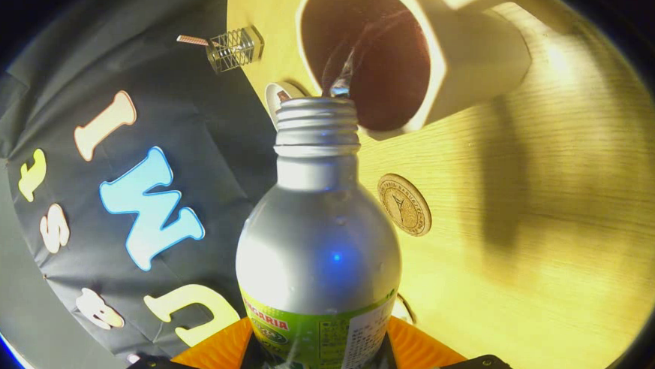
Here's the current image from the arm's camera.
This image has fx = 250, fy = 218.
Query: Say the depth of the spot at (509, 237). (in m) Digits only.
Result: 0.203
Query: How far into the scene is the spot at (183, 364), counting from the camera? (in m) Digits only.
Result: 0.064
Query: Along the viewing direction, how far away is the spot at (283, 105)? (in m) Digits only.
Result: 0.082
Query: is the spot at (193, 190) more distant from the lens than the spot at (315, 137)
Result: Yes.
